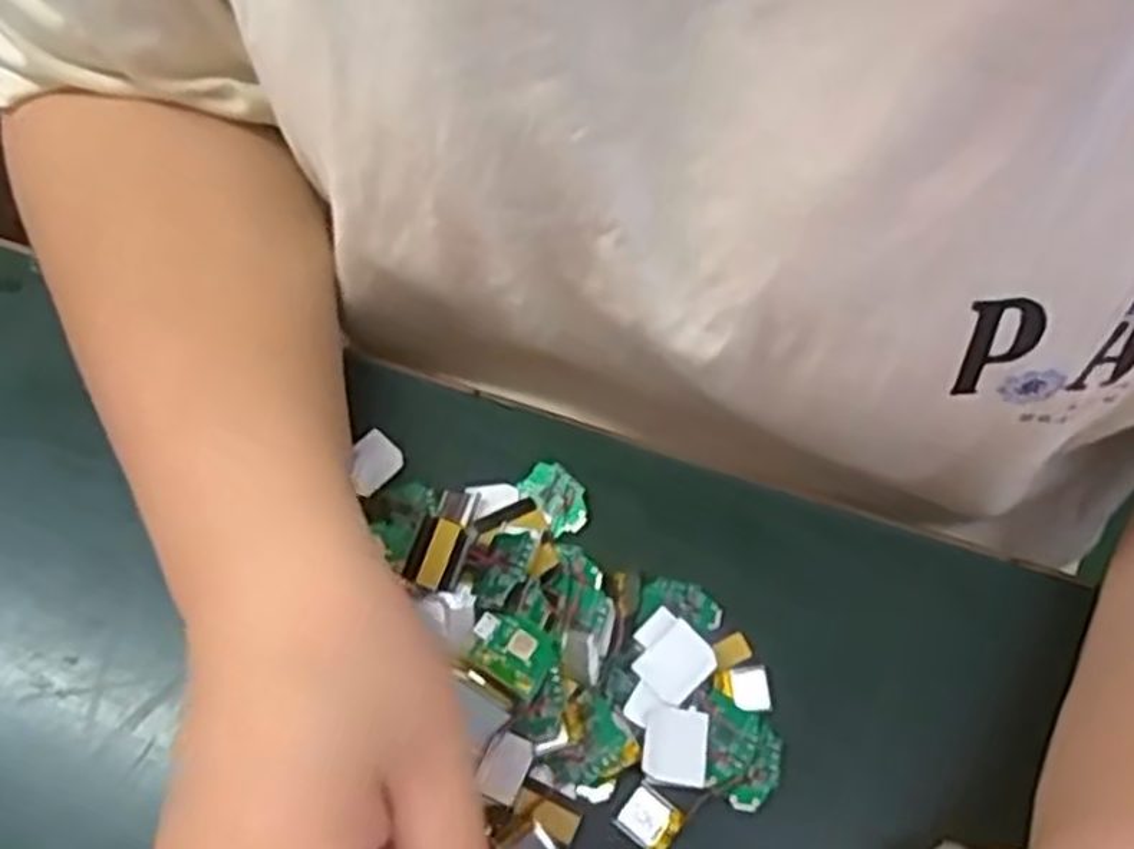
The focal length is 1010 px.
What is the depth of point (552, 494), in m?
0.333
